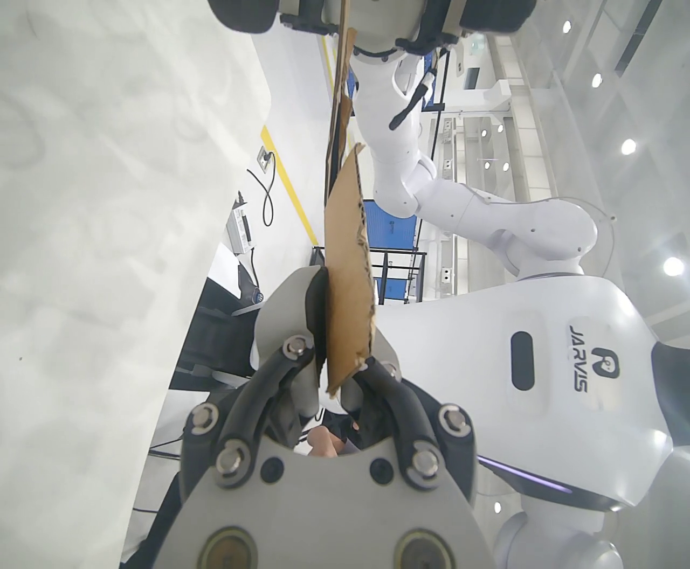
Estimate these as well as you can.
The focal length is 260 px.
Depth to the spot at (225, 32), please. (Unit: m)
0.373m.
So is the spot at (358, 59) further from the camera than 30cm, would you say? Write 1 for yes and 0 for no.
0
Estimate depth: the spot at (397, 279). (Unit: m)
3.256m.
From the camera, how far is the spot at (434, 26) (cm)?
13.0cm.
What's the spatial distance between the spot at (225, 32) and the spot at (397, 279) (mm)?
3071mm.
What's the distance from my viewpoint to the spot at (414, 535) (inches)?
1.8in.
